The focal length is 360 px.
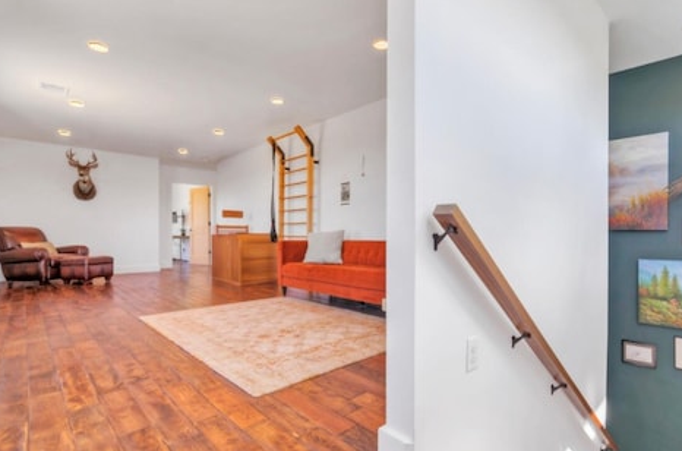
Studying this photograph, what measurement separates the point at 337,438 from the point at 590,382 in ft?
6.78

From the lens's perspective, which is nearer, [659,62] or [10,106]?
[659,62]

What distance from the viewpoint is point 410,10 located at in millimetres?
1198

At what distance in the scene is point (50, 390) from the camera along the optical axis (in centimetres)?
204

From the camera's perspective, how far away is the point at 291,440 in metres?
1.43

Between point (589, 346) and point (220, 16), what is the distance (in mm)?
3741

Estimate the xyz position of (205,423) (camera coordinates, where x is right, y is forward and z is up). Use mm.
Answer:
(-567, 1587, -865)

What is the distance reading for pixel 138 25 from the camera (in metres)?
3.24

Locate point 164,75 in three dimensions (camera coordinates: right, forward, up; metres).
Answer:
(-1.80, 4.18, 1.56)

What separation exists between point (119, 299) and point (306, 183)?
2977mm

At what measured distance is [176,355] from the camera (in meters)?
2.54

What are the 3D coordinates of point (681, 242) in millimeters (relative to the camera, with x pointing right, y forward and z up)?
(2959, 2680, -146)

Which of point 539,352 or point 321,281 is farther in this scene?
point 321,281

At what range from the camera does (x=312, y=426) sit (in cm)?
152

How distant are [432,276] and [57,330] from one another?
348 centimetres

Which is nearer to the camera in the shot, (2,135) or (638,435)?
(638,435)

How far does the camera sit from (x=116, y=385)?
6.72ft

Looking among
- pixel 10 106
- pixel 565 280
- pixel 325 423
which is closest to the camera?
pixel 325 423

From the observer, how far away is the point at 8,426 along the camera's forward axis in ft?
5.46

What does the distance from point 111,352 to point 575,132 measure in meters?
3.45

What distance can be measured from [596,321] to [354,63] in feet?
10.6

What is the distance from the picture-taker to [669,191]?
2715 millimetres

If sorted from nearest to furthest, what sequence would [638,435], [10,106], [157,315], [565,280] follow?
[565,280] → [638,435] → [157,315] → [10,106]
